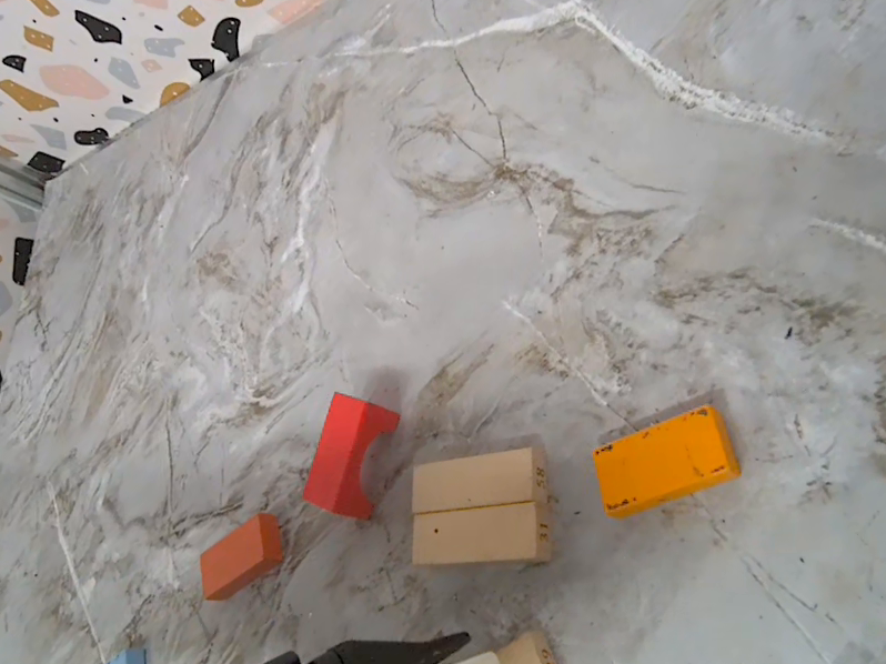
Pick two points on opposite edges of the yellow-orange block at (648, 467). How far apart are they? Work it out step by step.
Actual span ≈ 5.8 cm
Endpoints: (600, 485), (728, 439)
Span in pixels = √((728 - 600)² + (485 - 439)²) = 136 px
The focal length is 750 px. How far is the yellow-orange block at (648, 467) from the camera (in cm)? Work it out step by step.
Depth = focal length × actual span / span in pixels = 750 × 5.8 / 136 = 32.0 cm
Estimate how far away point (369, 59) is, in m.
0.555
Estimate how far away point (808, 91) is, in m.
0.340
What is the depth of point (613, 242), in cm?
38.2
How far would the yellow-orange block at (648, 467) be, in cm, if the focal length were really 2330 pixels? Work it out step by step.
Depth = focal length × actual span / span in pixels = 2330 × 5.8 / 136 = 99.4 cm
